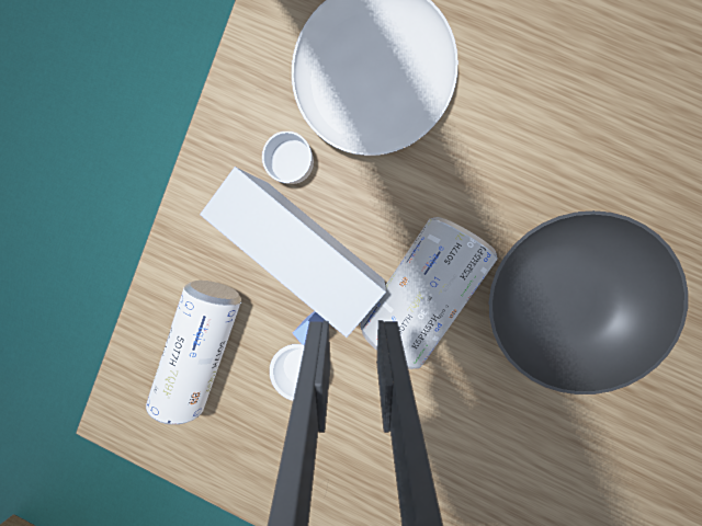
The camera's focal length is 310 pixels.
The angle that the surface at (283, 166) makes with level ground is 0 degrees.
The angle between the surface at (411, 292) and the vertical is 61 degrees.
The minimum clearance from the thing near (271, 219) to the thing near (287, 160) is 8 millimeters.
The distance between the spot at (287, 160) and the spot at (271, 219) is 96 millimeters.
